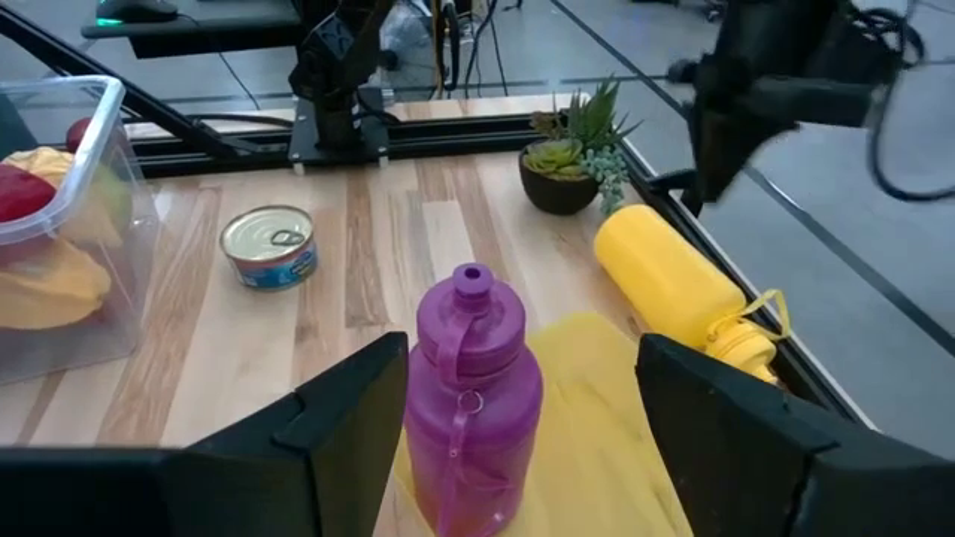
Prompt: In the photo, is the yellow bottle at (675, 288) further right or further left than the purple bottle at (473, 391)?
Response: Right

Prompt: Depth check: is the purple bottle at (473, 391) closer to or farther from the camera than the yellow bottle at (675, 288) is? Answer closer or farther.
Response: Closer

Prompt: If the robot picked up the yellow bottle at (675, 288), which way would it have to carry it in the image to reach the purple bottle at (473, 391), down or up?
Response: Down

